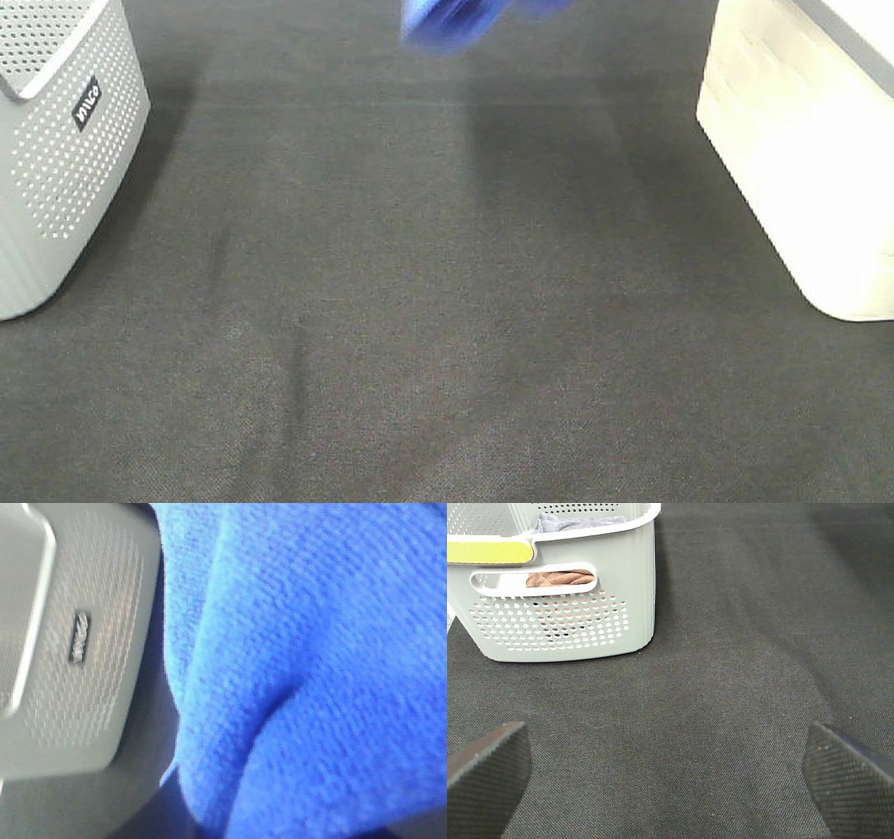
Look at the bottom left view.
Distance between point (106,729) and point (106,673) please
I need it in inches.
About 2.9 in apart.
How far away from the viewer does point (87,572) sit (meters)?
Point (87,572) sits about 0.443 m away.
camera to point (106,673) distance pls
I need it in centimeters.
Close to 49.8 cm.
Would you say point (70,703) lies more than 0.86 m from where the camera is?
No.
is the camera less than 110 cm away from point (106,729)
Yes.
